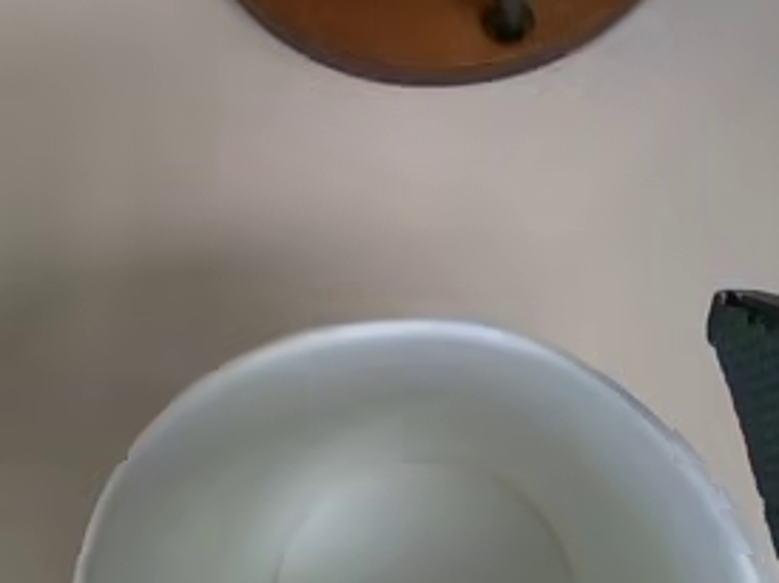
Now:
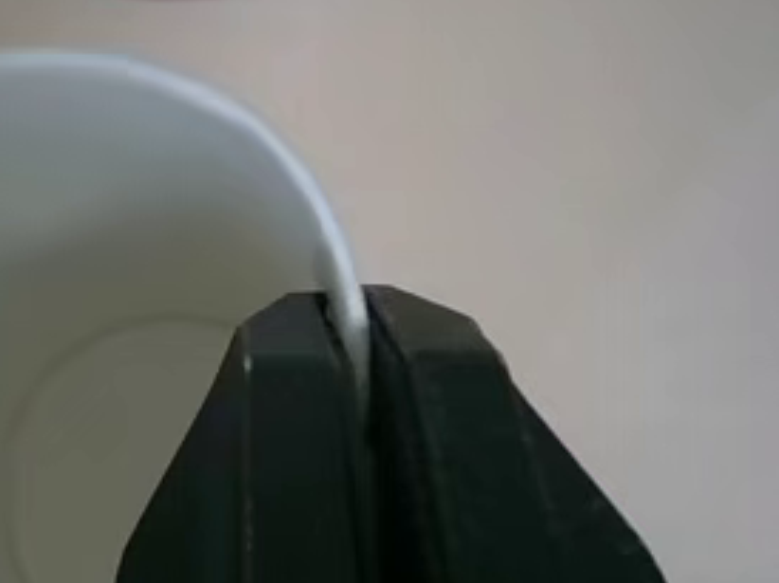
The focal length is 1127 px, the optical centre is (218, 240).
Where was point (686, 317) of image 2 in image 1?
out of view
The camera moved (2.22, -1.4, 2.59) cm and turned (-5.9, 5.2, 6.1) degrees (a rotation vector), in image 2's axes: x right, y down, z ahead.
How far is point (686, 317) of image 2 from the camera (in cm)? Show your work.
In image 1: out of view, so can't triangulate
Depth by eye ≈ 19.2 cm
